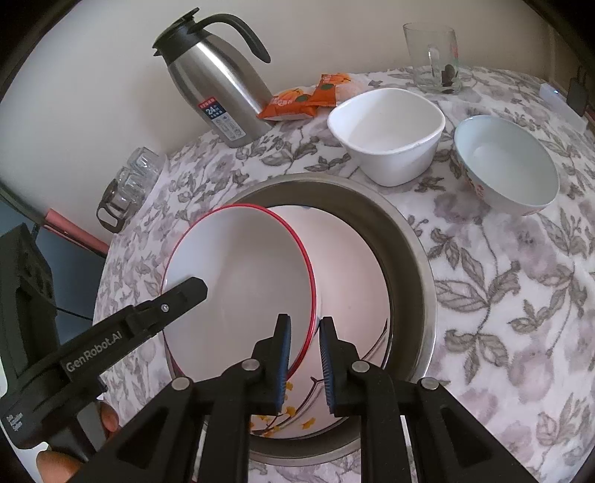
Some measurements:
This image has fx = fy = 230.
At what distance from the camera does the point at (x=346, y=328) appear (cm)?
14.1
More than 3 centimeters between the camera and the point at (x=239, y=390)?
yes
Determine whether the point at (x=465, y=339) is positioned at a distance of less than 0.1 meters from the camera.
no
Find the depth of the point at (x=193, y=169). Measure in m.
0.421
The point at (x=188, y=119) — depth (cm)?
45.6
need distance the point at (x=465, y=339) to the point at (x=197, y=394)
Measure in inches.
7.2
